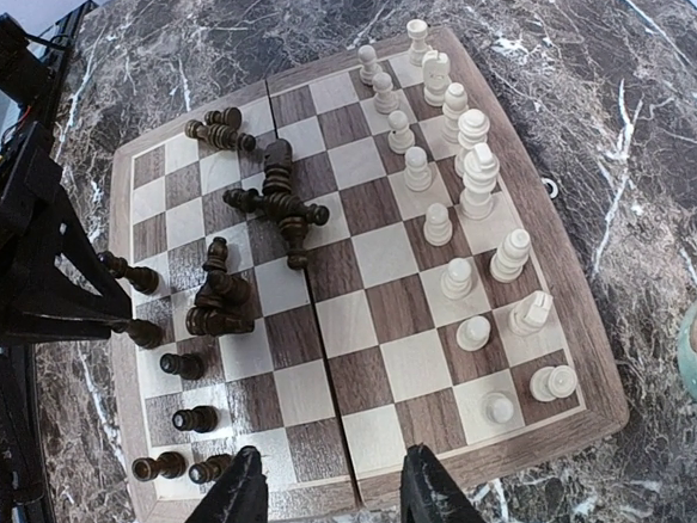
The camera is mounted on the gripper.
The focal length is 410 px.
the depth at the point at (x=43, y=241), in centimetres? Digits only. 13.6
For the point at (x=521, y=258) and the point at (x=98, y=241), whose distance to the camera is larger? point at (x=98, y=241)
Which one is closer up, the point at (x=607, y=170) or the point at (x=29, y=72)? point at (x=607, y=170)
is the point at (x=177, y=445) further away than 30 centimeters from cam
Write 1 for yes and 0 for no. 0
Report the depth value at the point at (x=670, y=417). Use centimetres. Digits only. 17.8
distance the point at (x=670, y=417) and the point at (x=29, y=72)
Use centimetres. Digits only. 69.1
